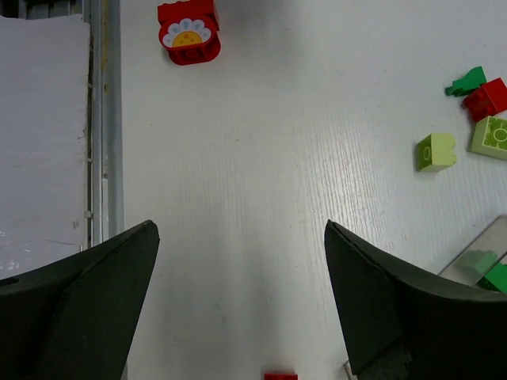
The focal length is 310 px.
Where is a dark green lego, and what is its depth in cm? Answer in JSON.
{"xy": [462, 87], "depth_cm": 31.4}
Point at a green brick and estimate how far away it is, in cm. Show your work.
Location: (436, 154)
Edge pixels: (435, 133), (436, 171)
Span in the image = √((436 - 435)² + (171 - 133)²) = 38 px
Actual span ≈ 3.7 cm
Distance = focal length · actual span / span in the image = 310 · 3.7 / 38 = 30.2 cm
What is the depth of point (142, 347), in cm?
32.2
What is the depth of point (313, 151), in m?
0.335
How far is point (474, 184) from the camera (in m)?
0.313
